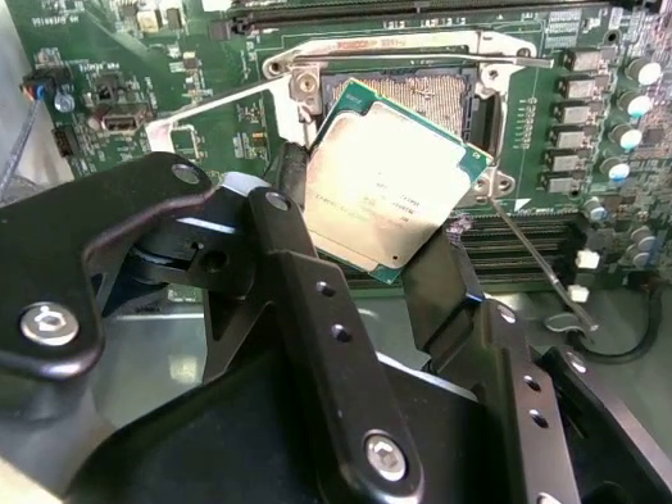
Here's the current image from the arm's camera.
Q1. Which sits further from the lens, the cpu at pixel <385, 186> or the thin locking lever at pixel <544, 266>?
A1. the thin locking lever

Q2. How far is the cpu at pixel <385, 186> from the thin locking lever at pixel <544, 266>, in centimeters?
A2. around 11.5 centimeters

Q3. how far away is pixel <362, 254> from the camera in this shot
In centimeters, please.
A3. around 15.6 centimeters

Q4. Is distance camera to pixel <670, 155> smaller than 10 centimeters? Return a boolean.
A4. false

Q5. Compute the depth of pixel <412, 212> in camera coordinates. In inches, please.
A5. around 5.7 inches

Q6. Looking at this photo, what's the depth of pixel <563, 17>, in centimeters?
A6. around 18.1 centimeters

